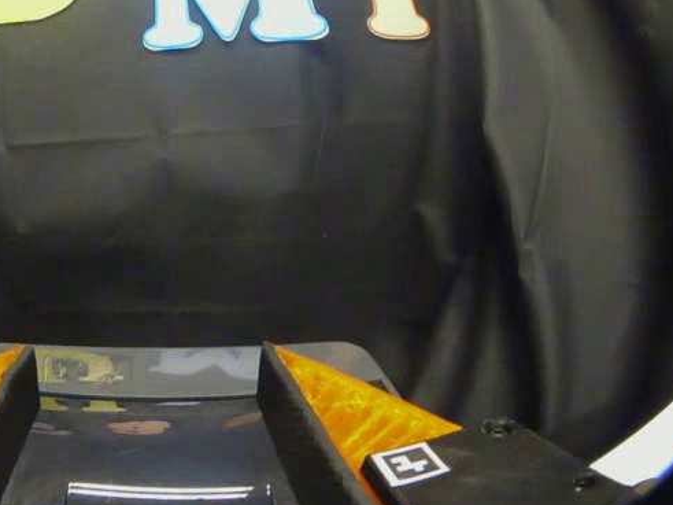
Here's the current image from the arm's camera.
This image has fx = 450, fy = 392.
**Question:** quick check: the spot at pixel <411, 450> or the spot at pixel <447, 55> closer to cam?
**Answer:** The nearer one is the spot at pixel <411, 450>.

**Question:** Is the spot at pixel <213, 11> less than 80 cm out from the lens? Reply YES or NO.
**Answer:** YES

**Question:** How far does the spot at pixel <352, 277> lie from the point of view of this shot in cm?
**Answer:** 65.3 cm from the camera.

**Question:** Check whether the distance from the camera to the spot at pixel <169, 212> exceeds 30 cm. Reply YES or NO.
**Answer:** YES

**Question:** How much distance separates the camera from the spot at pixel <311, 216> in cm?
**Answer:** I'd say 59.1 cm.

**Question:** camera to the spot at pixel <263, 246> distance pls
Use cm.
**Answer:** I'd estimate 57.8 cm.

